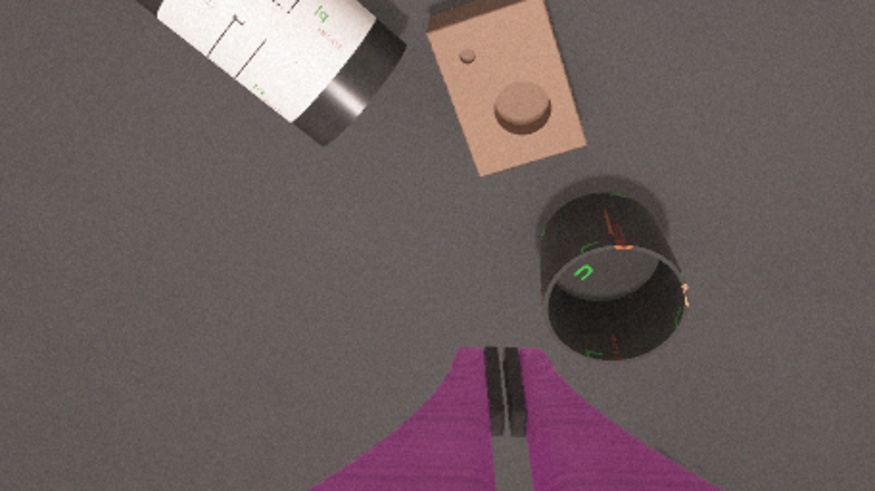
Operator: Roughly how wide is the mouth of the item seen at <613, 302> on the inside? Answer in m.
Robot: around 0.054 m
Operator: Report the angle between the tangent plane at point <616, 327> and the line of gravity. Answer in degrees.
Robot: around 2 degrees
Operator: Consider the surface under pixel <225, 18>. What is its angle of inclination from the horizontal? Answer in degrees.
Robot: around 2 degrees
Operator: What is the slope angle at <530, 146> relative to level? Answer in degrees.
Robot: around 0 degrees
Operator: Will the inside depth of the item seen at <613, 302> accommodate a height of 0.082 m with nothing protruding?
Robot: no
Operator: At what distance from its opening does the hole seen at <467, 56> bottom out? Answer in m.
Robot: around 0.003 m
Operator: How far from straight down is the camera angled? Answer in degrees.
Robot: around 32 degrees
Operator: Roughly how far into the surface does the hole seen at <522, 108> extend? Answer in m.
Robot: around 0.011 m
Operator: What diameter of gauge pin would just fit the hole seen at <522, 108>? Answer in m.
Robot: around 0.022 m
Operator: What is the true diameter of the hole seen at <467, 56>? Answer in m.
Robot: around 0.006 m
